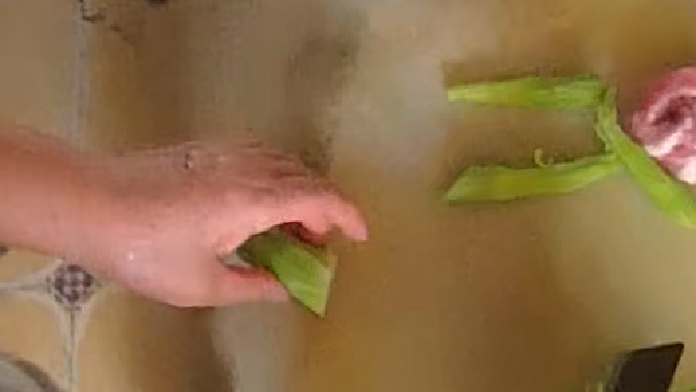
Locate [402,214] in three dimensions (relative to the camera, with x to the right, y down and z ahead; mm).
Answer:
(32, 11, 483)

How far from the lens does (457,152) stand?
490 millimetres

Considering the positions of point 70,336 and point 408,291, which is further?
point 70,336

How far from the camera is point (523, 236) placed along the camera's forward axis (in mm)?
473

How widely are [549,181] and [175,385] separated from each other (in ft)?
2.82

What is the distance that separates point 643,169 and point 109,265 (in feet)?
0.96

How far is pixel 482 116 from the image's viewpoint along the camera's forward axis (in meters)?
0.50

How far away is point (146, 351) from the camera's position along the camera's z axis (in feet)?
4.03

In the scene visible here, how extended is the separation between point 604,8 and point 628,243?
0.16 meters

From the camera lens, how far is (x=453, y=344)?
46.6cm

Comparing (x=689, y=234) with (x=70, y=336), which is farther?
(x=70, y=336)

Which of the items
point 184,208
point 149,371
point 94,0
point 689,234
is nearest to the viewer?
point 184,208

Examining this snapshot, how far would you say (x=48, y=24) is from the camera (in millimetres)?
1426

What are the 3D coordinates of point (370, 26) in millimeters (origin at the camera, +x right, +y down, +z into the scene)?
(15, -106, 531)

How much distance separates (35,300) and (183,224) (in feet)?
3.21

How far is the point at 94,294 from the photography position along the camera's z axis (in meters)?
1.26

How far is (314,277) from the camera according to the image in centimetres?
41.4

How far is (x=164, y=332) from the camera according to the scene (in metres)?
1.24

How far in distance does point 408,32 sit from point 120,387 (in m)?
0.85

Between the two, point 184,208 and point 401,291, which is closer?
point 184,208

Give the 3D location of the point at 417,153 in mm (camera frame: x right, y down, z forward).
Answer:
(42, -25, 494)

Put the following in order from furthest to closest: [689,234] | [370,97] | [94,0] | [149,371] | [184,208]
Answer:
[94,0], [149,371], [370,97], [689,234], [184,208]

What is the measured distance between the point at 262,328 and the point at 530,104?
0.21 m
